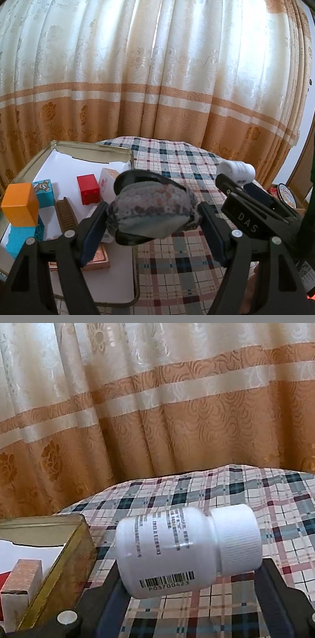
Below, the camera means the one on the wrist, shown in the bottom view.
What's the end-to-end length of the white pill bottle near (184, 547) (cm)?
Roughly 5.6 cm.
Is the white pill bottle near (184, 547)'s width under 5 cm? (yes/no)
Yes.
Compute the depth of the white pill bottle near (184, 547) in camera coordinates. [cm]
9.8 cm or so.
